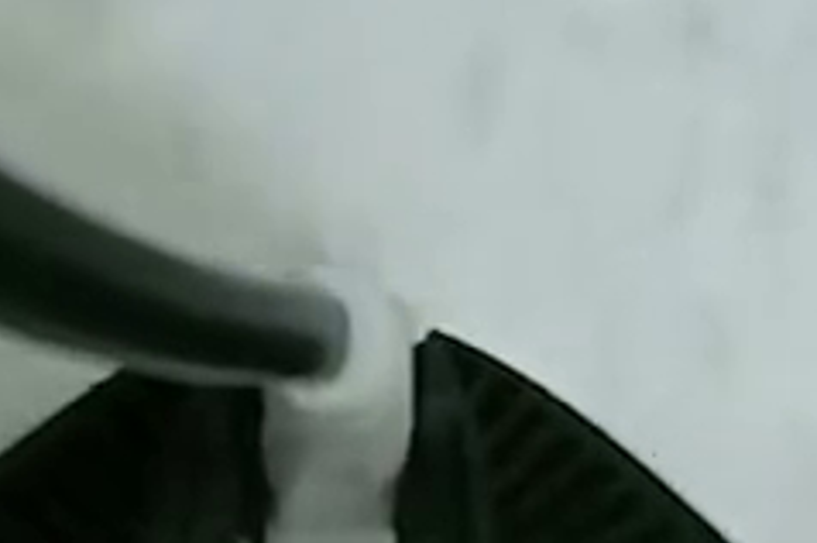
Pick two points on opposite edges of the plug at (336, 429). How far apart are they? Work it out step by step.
True size ≈ 1.2 cm
Edge pixels: (262, 422), (409, 437)
Size in the image = √((409 − 262)² + (437 − 422)²) = 148 px
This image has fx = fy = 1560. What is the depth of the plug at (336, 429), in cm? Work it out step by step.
Depth = focal length × true size ÷ size in the image = 1560 × 1.2 ÷ 148 = 12.6 cm
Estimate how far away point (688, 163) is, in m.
0.19
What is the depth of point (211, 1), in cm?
19.4
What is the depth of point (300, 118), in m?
0.19
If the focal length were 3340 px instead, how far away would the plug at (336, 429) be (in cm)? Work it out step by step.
Depth = focal length × true size ÷ size in the image = 3340 × 1.2 ÷ 148 = 27.1 cm
